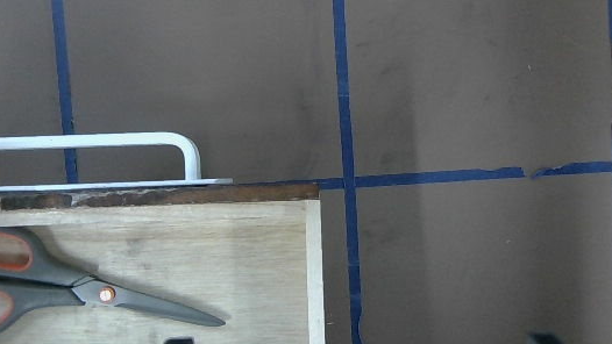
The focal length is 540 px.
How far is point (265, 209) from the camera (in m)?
0.315
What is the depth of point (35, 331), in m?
0.366
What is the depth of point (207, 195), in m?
0.302
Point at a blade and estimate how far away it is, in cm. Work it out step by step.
Location: (94, 291)
Endpoints: (74, 287), (210, 314)
Apparent size = √((210 - 74)² + (314 - 287)²) = 139 px
True size ≈ 9.2 cm
Depth = focal length × true size / apparent size = 540 × 9.2 / 139 = 35.7 cm
